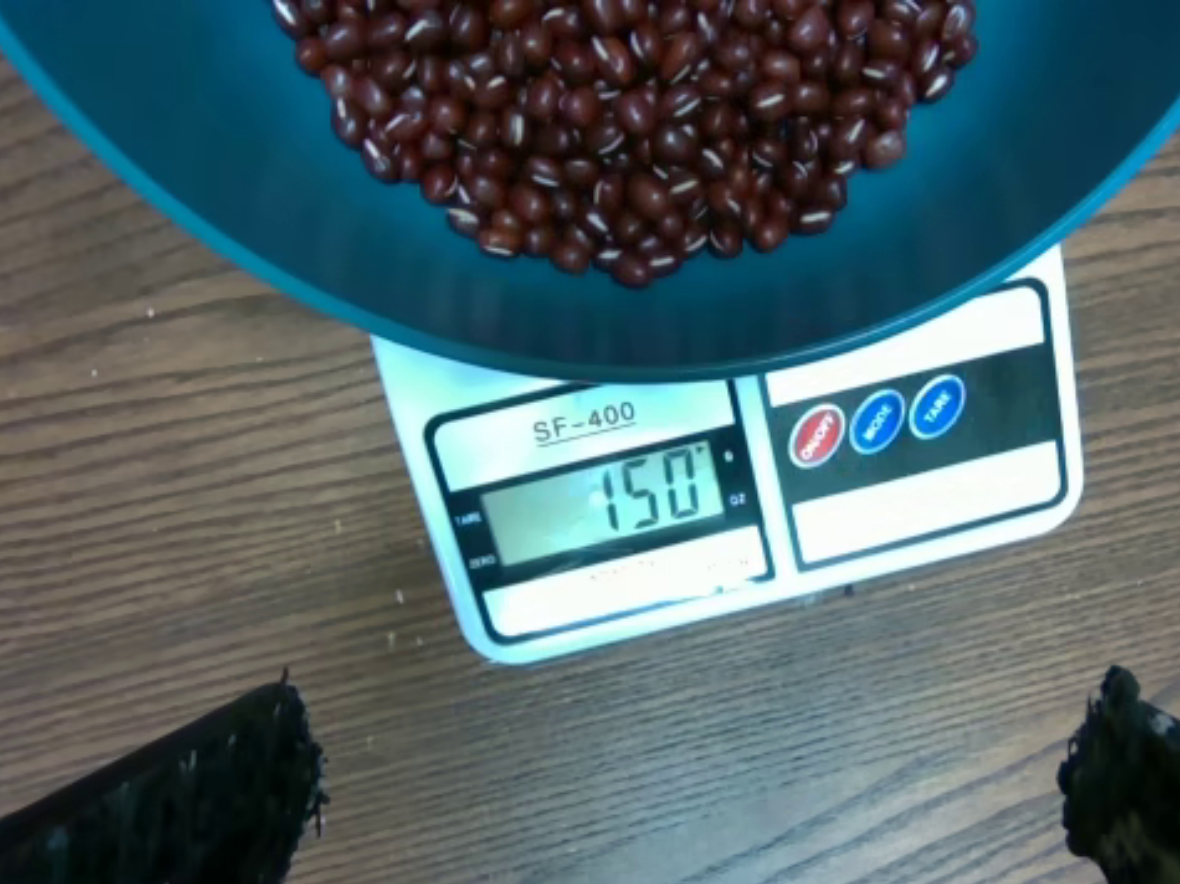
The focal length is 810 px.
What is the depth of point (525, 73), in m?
0.138
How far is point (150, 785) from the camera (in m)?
0.069
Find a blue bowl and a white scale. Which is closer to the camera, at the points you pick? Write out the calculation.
Blue bowl: pixel (165, 75), depth ≈ 10.8 cm
White scale: pixel (644, 507), depth ≈ 18.4 cm
Compare the depths: 10.8 < 18.4
Answer: blue bowl
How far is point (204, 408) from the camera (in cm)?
19.0
